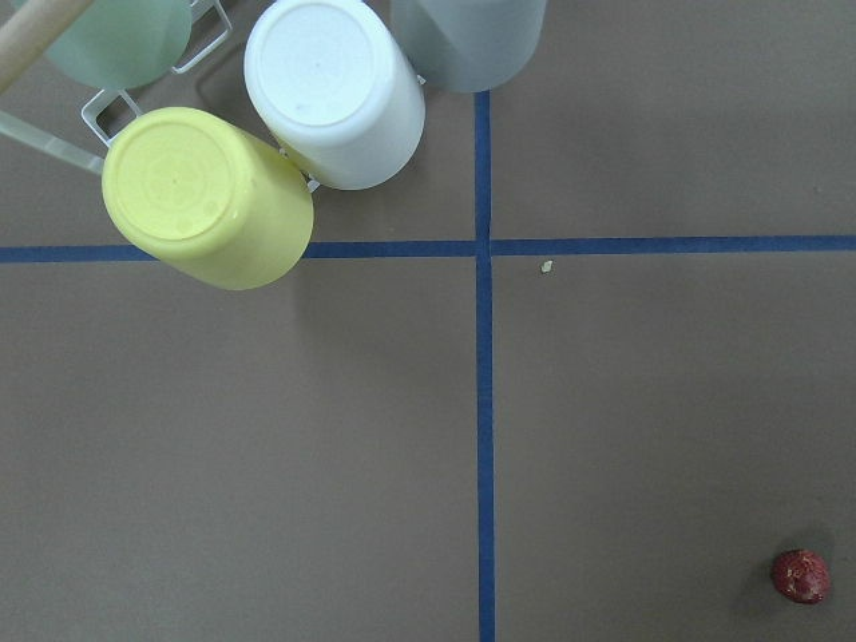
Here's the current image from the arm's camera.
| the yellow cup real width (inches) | 2 |
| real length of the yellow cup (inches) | 4 |
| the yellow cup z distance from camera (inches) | 9 |
